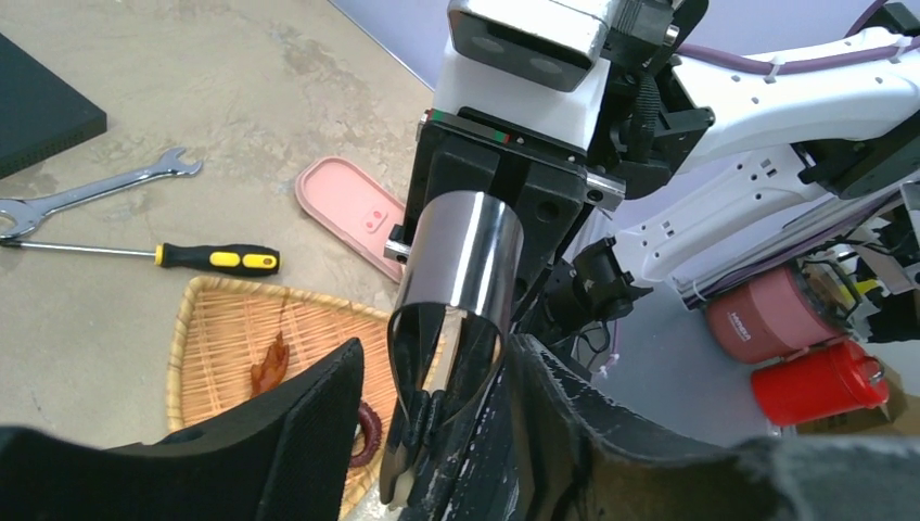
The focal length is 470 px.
Prompt: What depth would a depth sensor at the camera report for the woven tray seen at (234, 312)? Answer in centimetres.
Response: It's about 39.4 centimetres away.

Prompt: Does the TCP fall short of the wrench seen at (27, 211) after 10 centimetres along its heading? Return a boolean.
Response: True

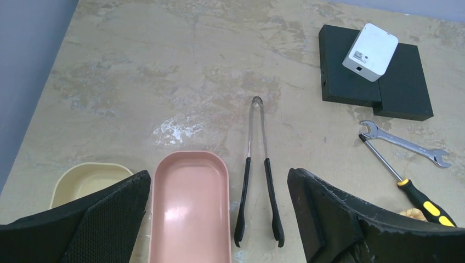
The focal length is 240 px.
Prompt: What depth would a depth sensor at the camera report for the screwdriver? Answer in centimetres.
Response: It's about 35.6 centimetres away.

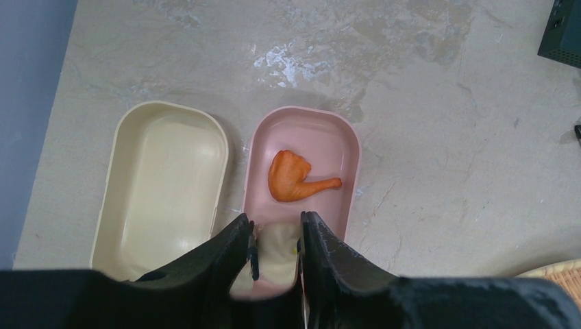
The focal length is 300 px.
Prompt: What depth would a depth sensor at the camera report for the woven tray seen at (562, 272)? Answer in centimetres.
Response: It's about 29.9 centimetres away.

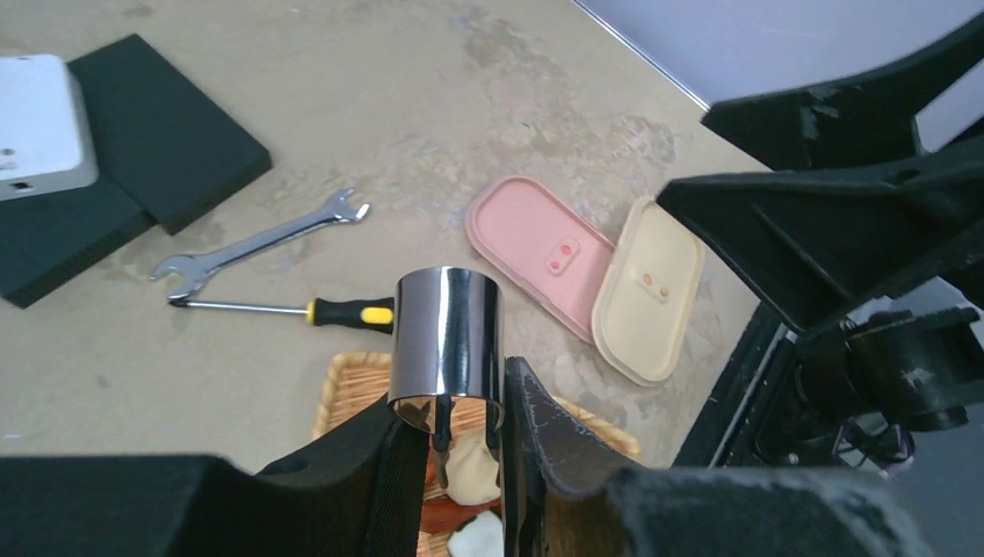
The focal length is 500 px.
Prompt: What depth would a depth sensor at the camera report for the yellow-and-black screwdriver? Answer in centimetres.
Response: It's about 38.0 centimetres away.

